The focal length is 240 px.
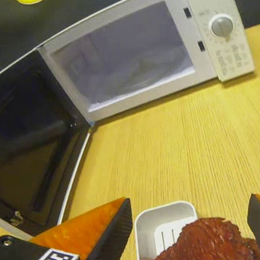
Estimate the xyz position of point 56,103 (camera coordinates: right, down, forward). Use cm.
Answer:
(-15.0, -5.8, 46.4)

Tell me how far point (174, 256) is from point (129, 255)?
86mm

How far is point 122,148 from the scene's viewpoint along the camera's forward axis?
43.1cm

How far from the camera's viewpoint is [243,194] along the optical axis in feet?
0.755

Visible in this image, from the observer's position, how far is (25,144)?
1.160 feet

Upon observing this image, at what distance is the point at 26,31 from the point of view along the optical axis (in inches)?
32.38

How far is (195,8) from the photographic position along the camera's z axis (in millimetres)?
329

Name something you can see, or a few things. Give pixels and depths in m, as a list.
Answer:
- microwave (146,48): 0.434 m

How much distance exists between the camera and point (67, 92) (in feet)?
1.629

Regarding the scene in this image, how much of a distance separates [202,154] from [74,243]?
0.837 ft

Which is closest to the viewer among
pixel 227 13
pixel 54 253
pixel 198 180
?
pixel 54 253

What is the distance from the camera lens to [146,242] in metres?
0.230

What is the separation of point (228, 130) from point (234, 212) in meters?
0.151

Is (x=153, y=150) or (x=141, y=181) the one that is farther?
(x=153, y=150)

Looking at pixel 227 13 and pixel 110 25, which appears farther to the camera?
pixel 110 25

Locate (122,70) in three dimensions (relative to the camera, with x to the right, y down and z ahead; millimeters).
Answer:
(-19, -140, 483)

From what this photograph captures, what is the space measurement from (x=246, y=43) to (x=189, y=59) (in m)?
0.118

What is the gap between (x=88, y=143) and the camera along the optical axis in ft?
1.682
